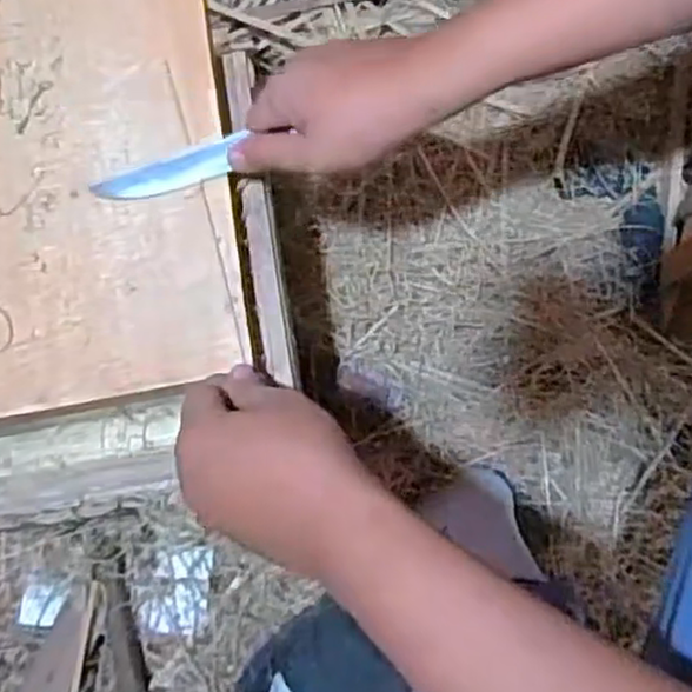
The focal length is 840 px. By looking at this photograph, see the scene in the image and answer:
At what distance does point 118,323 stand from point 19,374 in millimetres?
63

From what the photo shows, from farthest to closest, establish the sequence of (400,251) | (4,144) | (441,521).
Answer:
(400,251) → (441,521) → (4,144)

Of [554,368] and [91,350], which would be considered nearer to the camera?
[91,350]

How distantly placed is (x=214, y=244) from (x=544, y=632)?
0.955 ft

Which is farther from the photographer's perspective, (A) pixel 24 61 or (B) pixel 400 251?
(B) pixel 400 251

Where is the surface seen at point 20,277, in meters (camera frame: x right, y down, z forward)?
(-0.198, -0.046, 0.504)

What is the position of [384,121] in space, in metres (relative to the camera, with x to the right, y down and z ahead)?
(0.021, -0.129, 0.457)

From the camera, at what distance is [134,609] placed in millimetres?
748

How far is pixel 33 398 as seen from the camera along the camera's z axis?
49.9 cm

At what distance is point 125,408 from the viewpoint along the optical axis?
21.20 inches

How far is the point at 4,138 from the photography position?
1.684 ft

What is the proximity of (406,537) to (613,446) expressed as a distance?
0.44 meters

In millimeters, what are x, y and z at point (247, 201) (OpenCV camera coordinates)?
(-66, -99, 545)

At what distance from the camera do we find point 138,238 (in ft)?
1.68

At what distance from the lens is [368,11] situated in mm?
790

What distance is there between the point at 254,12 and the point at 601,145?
36.2 cm

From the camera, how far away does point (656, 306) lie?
2.418 feet

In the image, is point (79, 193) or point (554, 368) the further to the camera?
point (554, 368)

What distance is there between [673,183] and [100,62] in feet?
1.85

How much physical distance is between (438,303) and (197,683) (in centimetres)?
38.0

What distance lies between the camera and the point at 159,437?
53.3 cm

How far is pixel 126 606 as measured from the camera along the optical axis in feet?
2.43

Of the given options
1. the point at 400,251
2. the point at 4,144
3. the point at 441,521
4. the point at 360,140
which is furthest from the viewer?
the point at 400,251
